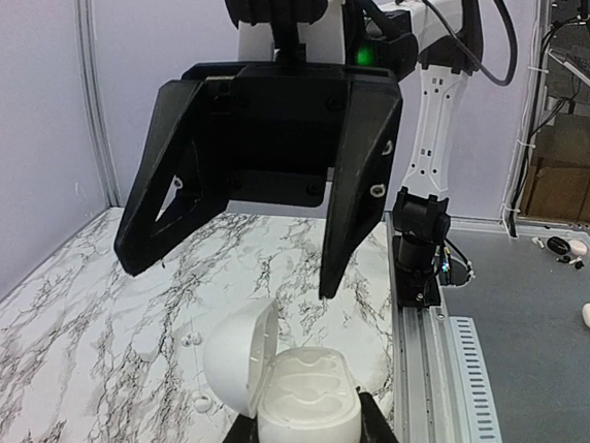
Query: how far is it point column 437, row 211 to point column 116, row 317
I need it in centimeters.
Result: 51.6 cm
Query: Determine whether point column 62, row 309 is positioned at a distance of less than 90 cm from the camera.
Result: yes
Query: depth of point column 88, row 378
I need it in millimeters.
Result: 379 mm
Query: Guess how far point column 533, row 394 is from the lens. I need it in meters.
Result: 0.328 m
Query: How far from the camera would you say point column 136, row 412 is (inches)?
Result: 13.4 in
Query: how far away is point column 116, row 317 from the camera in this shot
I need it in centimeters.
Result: 48.5 cm
